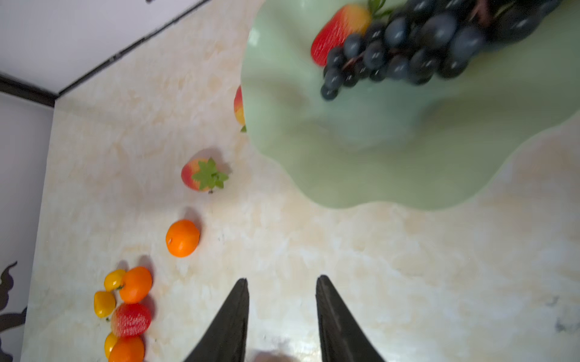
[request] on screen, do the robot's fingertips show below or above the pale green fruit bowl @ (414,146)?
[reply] Below
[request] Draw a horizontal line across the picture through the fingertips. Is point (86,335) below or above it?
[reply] Below
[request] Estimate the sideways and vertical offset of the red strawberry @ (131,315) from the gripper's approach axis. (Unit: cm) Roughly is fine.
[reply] 20 cm to the left / 19 cm down
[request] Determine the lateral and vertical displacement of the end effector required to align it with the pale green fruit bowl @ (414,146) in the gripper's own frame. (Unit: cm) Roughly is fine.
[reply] 11 cm to the right / 3 cm up
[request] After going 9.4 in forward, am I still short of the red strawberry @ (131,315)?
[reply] No
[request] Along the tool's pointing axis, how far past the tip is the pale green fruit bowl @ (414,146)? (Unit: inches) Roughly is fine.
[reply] 4 in
